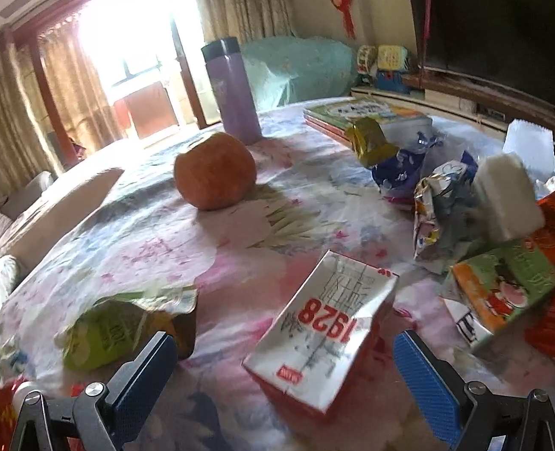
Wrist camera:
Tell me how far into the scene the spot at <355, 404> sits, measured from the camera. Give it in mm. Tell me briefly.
Looks like 117 millimeters.
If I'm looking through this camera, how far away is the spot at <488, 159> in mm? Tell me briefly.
That's 124 millimeters.
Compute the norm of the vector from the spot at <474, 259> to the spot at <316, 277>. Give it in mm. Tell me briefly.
About 106 millimeters, straight-line.
